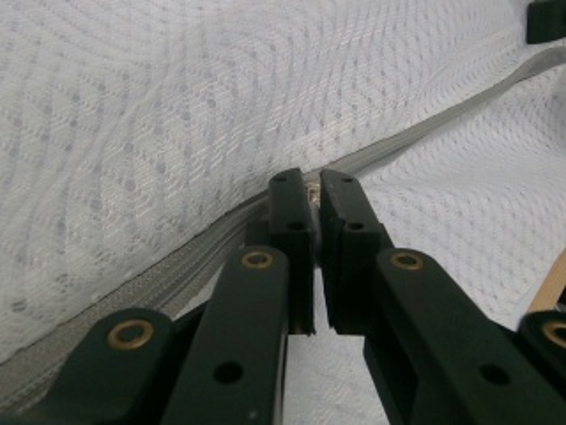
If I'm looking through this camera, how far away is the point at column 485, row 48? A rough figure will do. 21 cm.
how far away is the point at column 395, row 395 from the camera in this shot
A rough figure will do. 7 cm.
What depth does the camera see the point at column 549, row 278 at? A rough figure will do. 21 cm.
